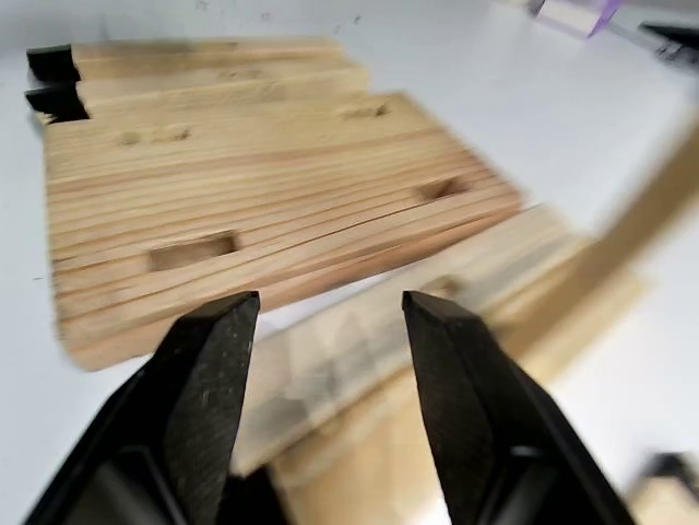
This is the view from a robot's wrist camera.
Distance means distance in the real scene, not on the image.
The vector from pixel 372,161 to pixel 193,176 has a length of 0.091 m.
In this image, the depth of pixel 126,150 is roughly 0.163 m.
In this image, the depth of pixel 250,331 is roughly 0.095 m.
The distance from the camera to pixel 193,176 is 0.157 m.
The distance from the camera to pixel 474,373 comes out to 0.061 m.
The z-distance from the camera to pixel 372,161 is 0.180 m.
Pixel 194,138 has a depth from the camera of 0.174 m.
